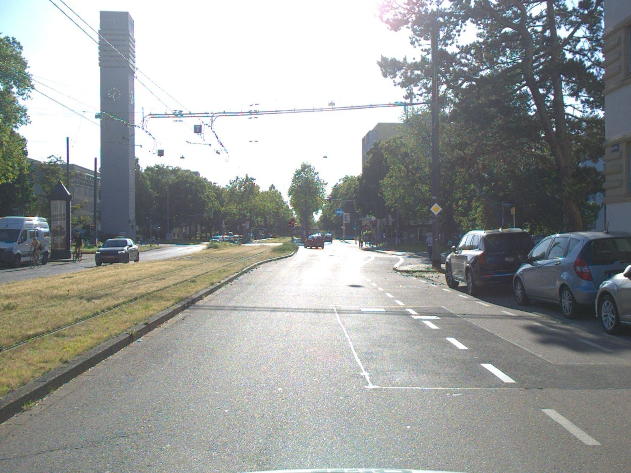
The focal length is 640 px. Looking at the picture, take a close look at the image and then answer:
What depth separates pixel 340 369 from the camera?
7169 millimetres

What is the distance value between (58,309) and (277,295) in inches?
237

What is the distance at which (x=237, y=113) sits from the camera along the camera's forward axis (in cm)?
2947

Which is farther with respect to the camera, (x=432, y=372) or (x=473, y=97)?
(x=473, y=97)

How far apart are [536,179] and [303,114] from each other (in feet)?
99.7

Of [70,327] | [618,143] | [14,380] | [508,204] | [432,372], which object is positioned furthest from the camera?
[508,204]

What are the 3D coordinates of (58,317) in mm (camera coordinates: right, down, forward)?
(-4204, 1257, 10491)

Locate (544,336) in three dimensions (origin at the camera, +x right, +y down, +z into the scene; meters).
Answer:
(3.57, 1.49, 9.86)

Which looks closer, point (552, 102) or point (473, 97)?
point (473, 97)

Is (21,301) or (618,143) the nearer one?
(21,301)

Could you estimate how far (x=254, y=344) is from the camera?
8.83m

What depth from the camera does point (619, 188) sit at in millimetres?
18371

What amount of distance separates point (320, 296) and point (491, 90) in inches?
672

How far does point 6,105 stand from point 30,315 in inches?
1954

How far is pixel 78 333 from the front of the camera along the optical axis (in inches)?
353

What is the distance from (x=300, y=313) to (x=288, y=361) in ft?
15.6

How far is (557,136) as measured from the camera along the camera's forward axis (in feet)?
96.0

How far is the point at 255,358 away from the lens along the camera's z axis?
789 centimetres

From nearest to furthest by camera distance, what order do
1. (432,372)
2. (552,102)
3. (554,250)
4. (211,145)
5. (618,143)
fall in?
(432,372), (554,250), (618,143), (211,145), (552,102)

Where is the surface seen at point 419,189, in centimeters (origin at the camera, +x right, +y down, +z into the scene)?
(874, -383, 5364)

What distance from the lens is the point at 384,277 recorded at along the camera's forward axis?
82.3 ft

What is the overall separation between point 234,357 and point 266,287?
1094 centimetres

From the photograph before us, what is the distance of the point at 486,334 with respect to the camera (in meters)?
10.0
